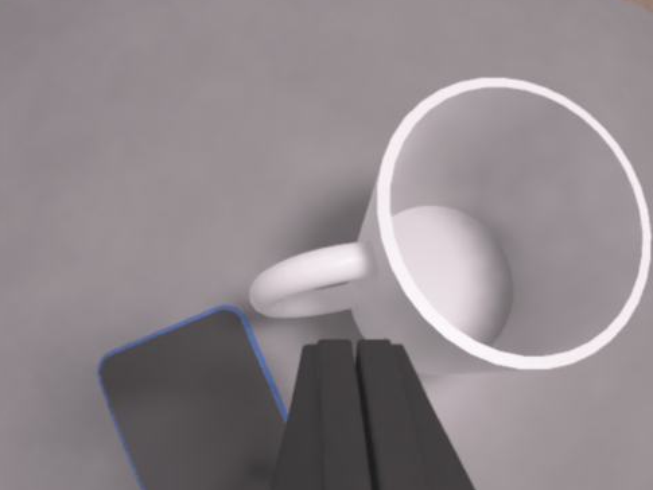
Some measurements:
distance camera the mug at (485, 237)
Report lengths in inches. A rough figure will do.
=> About 8 inches
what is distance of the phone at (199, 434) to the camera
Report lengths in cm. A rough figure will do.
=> About 19 centimetres
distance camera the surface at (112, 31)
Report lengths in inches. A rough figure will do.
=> About 10 inches
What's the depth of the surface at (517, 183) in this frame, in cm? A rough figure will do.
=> About 17 centimetres
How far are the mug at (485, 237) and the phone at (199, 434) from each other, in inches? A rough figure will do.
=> About 6 inches
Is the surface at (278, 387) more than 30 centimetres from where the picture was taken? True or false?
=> False
